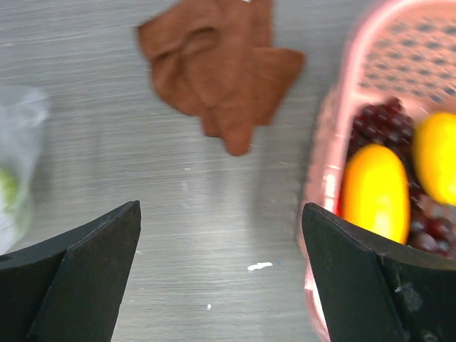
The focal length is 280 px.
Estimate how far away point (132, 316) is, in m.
0.395
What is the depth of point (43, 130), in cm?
40.5
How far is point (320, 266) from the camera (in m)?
0.121
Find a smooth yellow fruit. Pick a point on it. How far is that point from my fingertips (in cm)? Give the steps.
Where the fingertips would meet: pixel (220, 207), depth ≈ 14.9 cm
Smooth yellow fruit: pixel (375, 202), depth ≈ 25.8 cm
Ahead = object depth - fingertip depth = 25.8 - 14.9 = 10.9 cm
Right of the fingertips ≈ 14.3 cm
Down from the fingertips ≈ 0.9 cm
Straight-line distance = sqrt(ahead^2 + right^2 + down^2) = sqrt(10.9^2 + 14.3^2 + 0.9^2) = 18.0 cm
